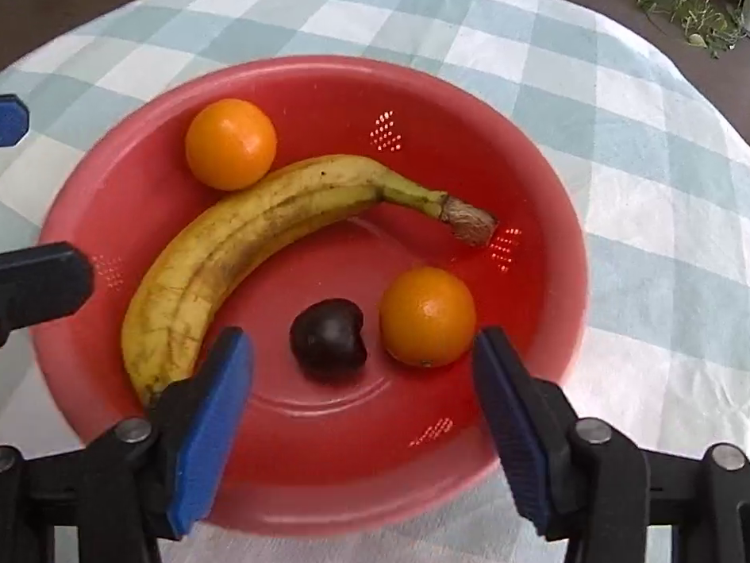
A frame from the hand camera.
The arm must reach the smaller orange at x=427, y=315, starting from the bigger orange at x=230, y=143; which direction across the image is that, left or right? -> right
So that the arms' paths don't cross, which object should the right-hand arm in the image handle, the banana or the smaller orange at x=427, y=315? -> the smaller orange
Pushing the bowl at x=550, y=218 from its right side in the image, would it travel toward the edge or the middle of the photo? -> the middle
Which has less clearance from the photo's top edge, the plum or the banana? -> the banana
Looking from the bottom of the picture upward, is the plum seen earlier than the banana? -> yes
